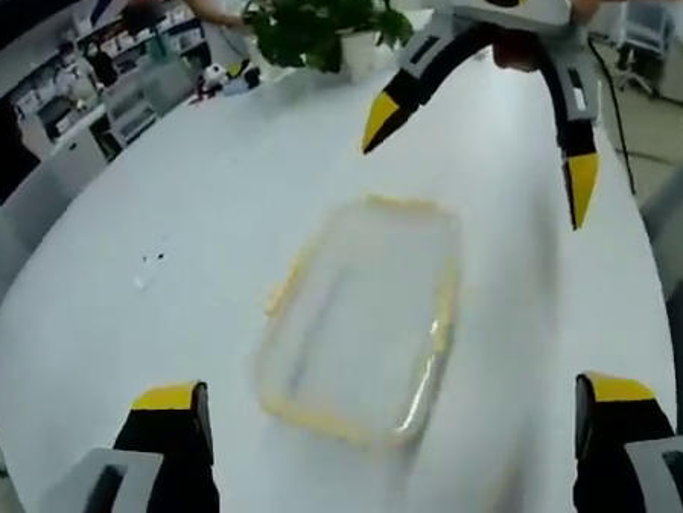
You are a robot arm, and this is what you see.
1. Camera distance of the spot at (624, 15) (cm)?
141.1
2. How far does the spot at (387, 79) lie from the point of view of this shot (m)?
0.630
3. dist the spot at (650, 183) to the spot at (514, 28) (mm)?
2036
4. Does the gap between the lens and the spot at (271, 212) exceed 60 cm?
No.
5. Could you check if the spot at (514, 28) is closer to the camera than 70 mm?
No.
